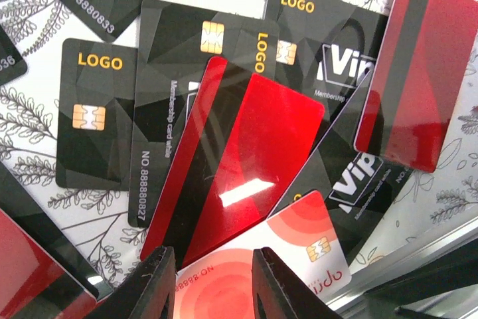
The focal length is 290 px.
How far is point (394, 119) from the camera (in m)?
0.133
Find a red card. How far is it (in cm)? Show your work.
Pixel: (252, 125)
Opposite edges: (205, 254), (269, 80)
Size in pixels = sqrt((269 - 205)^2 + (254 - 80)^2) = 185 px
Physical size: about 7.6 cm
Distance from the camera = focal length * physical size / size in pixels = 290 * 7.6 / 185 = 11.9 cm
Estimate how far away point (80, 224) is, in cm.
10.8
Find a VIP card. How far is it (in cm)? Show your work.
Pixel: (97, 76)
Opposite edges: (91, 189), (99, 42)
Size in pixels = sqrt((99 - 91)^2 + (189 - 42)^2) = 147 px
Physical size: about 5.4 cm
Distance from the camera = focal length * physical size / size in pixels = 290 * 5.4 / 147 = 10.7 cm
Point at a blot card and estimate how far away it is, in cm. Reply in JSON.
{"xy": [188, 33], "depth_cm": 10.8}
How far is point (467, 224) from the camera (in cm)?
15.3
